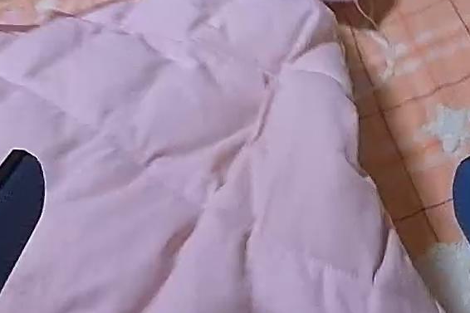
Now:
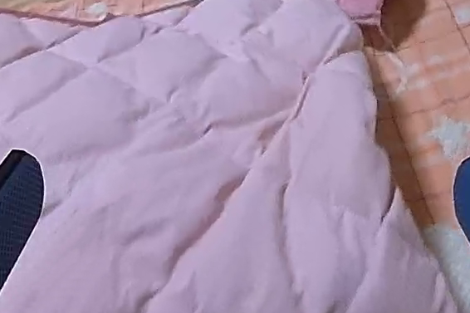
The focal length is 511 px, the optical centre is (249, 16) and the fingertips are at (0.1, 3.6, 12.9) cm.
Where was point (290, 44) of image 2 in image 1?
[249, 37]
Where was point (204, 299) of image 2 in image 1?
out of view
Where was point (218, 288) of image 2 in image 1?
out of view
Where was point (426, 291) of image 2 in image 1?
out of view
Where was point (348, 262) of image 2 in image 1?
out of view
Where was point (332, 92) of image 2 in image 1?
[300, 104]
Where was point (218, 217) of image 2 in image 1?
[168, 276]
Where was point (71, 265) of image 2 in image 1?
out of view
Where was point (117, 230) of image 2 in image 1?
[45, 303]
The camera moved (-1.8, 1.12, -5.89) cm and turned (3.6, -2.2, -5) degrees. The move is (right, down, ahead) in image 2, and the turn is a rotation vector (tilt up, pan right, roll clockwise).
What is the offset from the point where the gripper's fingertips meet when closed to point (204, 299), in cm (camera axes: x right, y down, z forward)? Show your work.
In image 1: out of view, so can't triangulate
Depth ≈ 18.6 cm
Right of the camera ≈ -1.8 cm
Down from the camera ≈ 11.6 cm
From the fingertips = (right, down, depth) - fingertips = (-1.8, 11.6, 18.6) - (0.1, 3.6, 12.9) = (-1.9, 8.0, 5.7) cm
Between the fingers? no
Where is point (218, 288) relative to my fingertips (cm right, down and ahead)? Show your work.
In image 1: out of view, so can't triangulate
Depth ≈ 18.8 cm
Right of the camera ≈ -1.2 cm
Down from the camera ≈ 11.2 cm
From the fingertips = (right, down, depth) - fingertips = (-1.2, 11.2, 18.8) - (0.1, 3.6, 12.9) = (-1.3, 7.6, 5.9) cm
Between the fingers? no
